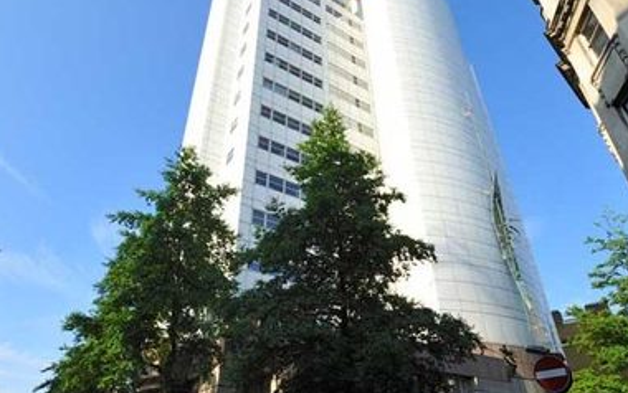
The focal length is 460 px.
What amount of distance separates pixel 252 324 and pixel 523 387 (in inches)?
877

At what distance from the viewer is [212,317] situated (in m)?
22.9

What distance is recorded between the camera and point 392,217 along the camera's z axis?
1638 inches

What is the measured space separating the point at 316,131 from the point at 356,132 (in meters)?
28.4

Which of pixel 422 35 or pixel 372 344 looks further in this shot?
pixel 422 35

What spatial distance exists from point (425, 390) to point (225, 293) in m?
10.1

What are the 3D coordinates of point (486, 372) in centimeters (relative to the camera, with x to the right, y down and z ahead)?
(1061, 1089, 2865)

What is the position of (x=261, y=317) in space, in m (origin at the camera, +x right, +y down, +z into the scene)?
(-1.96, 4.49, 16.95)

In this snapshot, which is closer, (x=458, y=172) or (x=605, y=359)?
(x=605, y=359)

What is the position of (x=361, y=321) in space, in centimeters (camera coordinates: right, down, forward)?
(168, 456, 1683)

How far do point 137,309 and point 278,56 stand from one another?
112 feet

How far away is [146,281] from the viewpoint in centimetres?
2128

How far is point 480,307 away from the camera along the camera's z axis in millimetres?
34304

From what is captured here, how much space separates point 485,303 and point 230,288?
2105cm

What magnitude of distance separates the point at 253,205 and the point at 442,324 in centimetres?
2157

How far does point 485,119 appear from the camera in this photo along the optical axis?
177ft

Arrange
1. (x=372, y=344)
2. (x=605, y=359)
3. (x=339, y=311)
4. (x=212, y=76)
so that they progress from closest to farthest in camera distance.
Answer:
(x=372, y=344)
(x=339, y=311)
(x=605, y=359)
(x=212, y=76)

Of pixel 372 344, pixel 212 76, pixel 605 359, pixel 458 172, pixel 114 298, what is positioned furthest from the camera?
pixel 212 76

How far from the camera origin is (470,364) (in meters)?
28.0

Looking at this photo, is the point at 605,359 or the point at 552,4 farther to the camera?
the point at 605,359

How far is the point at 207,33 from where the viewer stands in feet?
201

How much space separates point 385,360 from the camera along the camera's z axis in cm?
1441

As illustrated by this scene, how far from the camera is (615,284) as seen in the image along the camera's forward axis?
29672 millimetres
